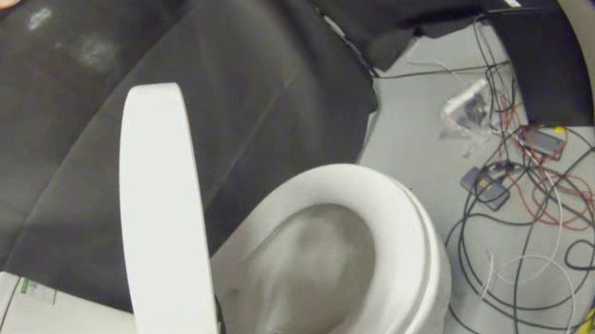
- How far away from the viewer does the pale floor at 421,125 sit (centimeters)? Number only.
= 91.0
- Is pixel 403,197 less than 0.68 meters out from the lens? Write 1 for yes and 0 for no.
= 1
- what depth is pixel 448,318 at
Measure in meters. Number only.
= 0.511
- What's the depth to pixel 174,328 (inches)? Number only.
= 4.2
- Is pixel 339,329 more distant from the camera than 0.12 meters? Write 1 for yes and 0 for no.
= 1
